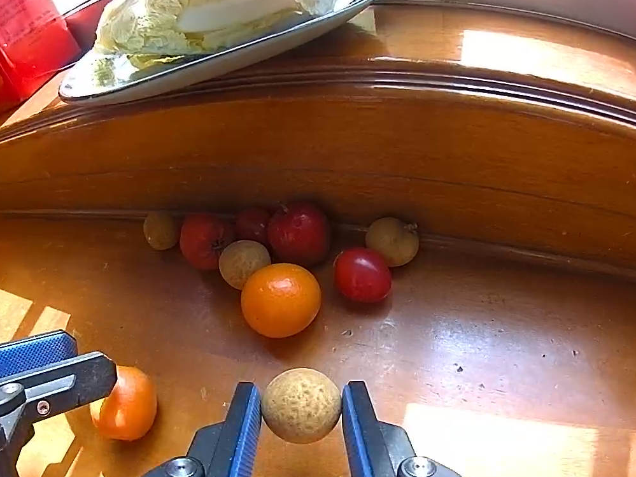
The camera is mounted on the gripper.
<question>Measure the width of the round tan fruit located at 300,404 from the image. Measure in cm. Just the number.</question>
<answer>2.4</answer>
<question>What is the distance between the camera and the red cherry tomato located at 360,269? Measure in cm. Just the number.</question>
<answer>17.4</answer>
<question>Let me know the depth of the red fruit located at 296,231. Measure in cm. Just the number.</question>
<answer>18.8</answer>
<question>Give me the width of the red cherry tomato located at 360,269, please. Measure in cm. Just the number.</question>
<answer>2.6</answer>
